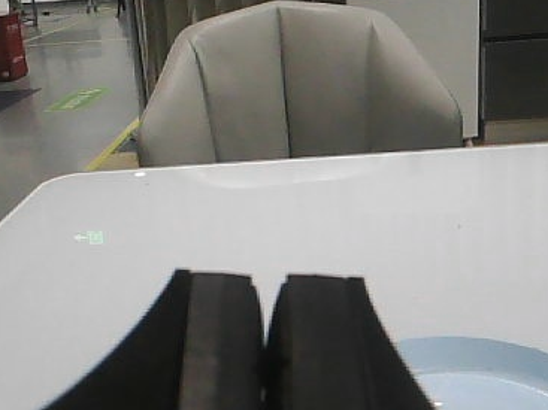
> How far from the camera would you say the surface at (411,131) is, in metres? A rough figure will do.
About 1.11 m.
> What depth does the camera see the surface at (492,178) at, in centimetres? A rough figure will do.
About 80 cm.
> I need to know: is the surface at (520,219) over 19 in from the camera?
Yes.
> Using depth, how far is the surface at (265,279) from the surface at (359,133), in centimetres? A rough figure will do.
About 60 cm.
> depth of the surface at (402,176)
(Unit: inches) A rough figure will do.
About 33 in.
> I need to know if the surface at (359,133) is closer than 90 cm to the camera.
No.
